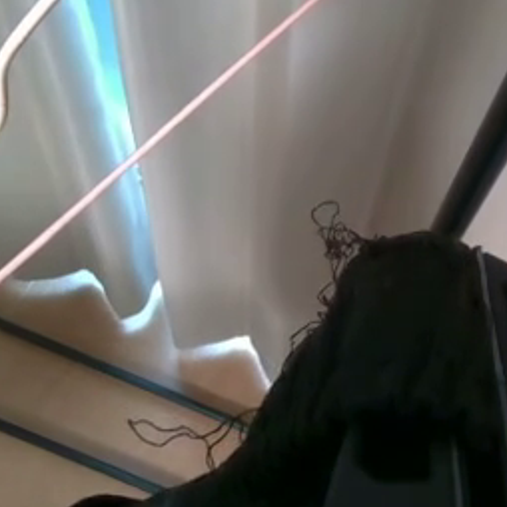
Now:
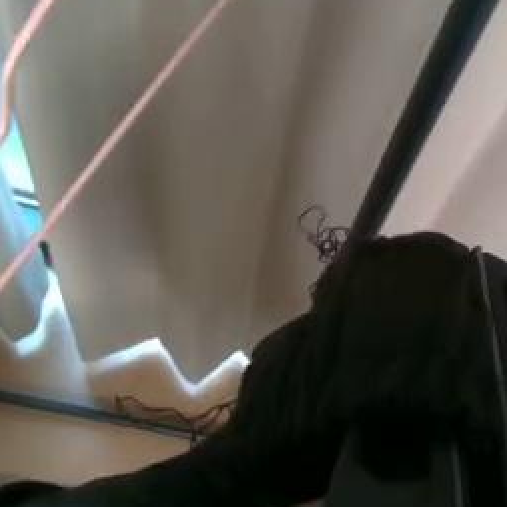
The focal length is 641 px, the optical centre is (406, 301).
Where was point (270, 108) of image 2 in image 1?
[371, 127]
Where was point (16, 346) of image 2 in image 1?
[124, 322]
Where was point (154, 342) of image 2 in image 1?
[245, 339]
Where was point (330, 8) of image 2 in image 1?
[436, 30]
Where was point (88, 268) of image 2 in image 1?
[188, 261]
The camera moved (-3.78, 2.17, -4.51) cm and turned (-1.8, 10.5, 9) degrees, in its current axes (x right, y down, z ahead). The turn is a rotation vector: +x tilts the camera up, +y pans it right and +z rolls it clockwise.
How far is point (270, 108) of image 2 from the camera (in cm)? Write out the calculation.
Same point in image 1: (371, 127)
Lens distortion: small
With the camera's turn undone = (371, 127) rotated by (1.8, -10.5, -9) degrees = (220, 117)
Disparity in x = 220 − 270 = -50 px
Pixels from centre = 220 − 406 = -186 px
Depth = (focal length × move right − pixels from centre × move ahead) / disparity = (641 × (-3.78) − (-186) × (-4.51)) / (-50) = (-2422.98 − 838.86) / (-50) = -3261.84 / (-50) = 65.2 cm
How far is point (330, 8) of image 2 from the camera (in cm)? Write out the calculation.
Same point in image 1: (436, 30)
Lens distortion: small
With the camera's turn undone = (436, 30) rotated by (1.8, -10.5, -9) degrees = (272, 10)
Disparity in x = 272 − 330 = -58 px
Pixels from centre = 272 − 406 = -134 px
Depth = (focal length × move right − pixels from centre × move ahead) / disparity = (641 × (-3.78) − (-134) × (-4.51)) / (-58) = (-2422.98 − 604.34) / (-58) = -3027.32 / (-58) = 52.2 cm
